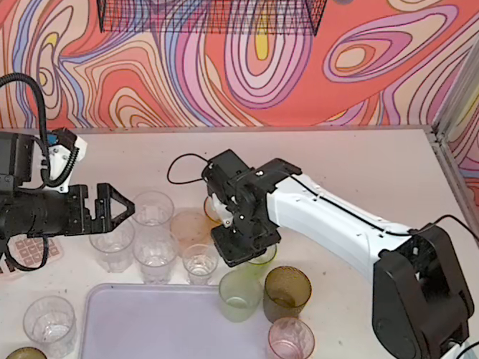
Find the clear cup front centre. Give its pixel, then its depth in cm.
(155, 249), 100.5 cm
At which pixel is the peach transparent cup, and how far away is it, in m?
(188, 227), 1.006 m
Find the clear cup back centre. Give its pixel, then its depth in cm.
(153, 209), 104.8 cm
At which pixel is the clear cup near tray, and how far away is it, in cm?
(50, 321), 91.6 cm
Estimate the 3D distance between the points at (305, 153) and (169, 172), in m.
0.49
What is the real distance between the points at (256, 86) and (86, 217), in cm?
64.4
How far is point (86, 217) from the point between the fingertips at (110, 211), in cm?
10.1
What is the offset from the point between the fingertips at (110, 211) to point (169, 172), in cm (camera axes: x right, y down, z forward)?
8.9, -5.9, 3.4
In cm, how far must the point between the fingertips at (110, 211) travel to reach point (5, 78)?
25.9
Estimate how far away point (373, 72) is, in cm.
115.1
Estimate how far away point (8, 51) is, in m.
1.10
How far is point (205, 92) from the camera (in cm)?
119.8
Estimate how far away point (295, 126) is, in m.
1.26
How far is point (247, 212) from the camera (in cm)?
71.3
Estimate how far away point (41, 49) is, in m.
1.10
